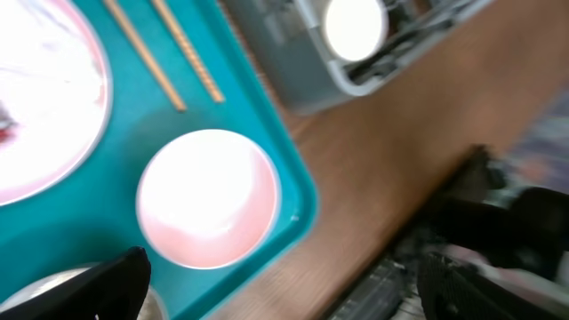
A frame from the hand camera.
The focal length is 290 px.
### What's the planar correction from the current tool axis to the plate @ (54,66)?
left 7.3 inches; up 1.5 inches

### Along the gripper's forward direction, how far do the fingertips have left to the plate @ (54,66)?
about 6.7 inches

